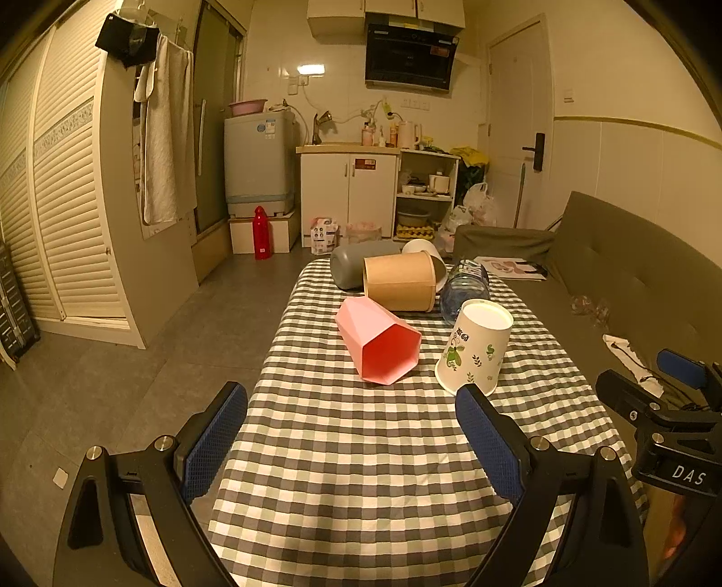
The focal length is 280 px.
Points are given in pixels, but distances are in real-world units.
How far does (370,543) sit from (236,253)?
2183 millimetres

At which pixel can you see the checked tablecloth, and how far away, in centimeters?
[361, 452], 20.1 centimeters

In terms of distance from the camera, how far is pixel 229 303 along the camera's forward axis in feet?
4.566

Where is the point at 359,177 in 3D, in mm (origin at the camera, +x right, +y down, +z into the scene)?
(60, -965, 1869)

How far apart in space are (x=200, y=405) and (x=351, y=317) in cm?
80.3

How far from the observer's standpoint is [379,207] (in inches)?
77.88

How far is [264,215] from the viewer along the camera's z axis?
6.007 feet

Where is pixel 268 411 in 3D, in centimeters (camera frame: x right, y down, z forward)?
(-7.4, 9.1, 23.1)

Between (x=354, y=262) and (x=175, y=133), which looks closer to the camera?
(x=354, y=262)

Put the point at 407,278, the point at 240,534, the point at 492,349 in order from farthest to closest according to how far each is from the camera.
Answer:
the point at 407,278 > the point at 492,349 > the point at 240,534

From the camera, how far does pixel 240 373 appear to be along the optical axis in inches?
37.92

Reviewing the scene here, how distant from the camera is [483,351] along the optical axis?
0.739ft

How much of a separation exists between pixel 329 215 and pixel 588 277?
174.2 centimetres

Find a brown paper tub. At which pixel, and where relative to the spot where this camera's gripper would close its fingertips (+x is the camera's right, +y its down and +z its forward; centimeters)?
[400, 281], offset (6.2, -7.0, 21.4)

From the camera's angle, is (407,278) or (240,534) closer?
(240,534)

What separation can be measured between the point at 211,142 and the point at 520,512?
6.972ft

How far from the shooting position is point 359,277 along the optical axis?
423 mm

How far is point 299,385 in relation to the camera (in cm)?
26.3

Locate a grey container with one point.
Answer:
(358, 267)

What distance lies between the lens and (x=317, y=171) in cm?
184.7

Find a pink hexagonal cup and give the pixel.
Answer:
(379, 346)
